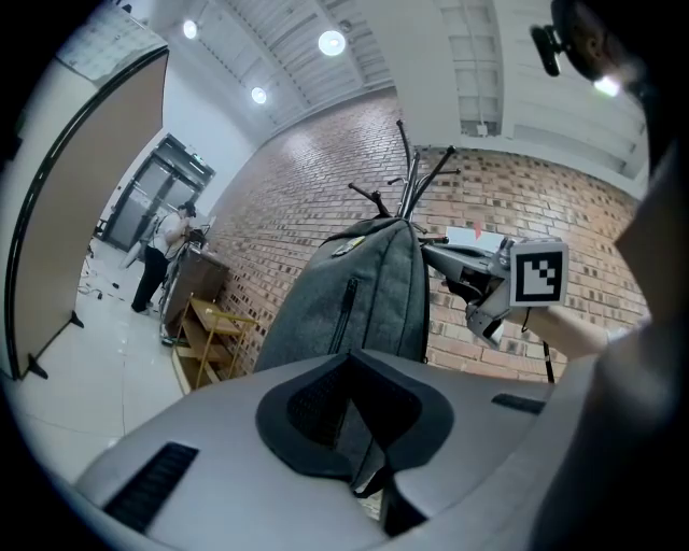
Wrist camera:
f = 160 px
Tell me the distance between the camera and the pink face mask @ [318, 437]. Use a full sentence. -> I'd need a view that shows the pink face mask, and this one doesn't.
